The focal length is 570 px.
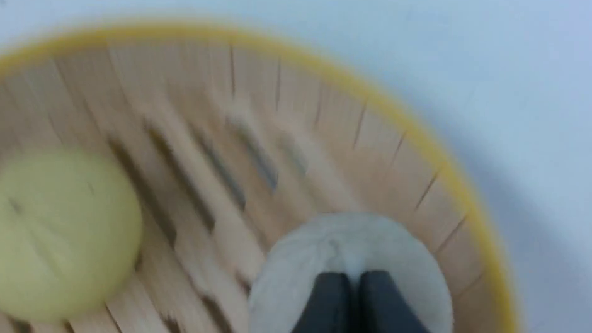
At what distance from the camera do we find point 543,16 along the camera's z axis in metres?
0.33

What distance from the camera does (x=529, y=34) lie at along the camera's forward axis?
31.9 cm

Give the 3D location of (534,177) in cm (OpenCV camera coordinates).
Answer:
(11.9, 0.6, 27.9)

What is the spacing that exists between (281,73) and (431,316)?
0.413ft

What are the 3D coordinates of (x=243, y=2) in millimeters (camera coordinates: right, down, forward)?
(-29, -90, 316)

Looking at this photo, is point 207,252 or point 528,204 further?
point 528,204

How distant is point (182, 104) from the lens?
9.26 inches

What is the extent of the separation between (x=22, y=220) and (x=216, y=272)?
2.71 inches

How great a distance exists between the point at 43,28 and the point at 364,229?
0.786ft

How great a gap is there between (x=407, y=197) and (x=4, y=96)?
15.0cm

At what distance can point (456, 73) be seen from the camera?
0.30m

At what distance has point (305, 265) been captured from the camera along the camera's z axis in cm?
12.2

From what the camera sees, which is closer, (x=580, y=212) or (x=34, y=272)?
(x=34, y=272)

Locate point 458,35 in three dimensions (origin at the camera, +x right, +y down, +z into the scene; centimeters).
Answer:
(9.1, -7.4, 31.6)

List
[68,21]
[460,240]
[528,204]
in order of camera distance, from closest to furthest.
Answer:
[460,240], [528,204], [68,21]

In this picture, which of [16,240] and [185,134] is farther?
[185,134]

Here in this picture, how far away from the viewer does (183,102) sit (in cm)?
23.5

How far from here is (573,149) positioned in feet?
0.94

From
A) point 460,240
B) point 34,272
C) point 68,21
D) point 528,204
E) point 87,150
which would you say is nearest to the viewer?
point 34,272

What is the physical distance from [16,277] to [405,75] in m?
0.21

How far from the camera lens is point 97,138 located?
23.2cm

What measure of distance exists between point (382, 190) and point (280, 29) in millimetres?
132

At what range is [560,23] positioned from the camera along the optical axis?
1.066ft
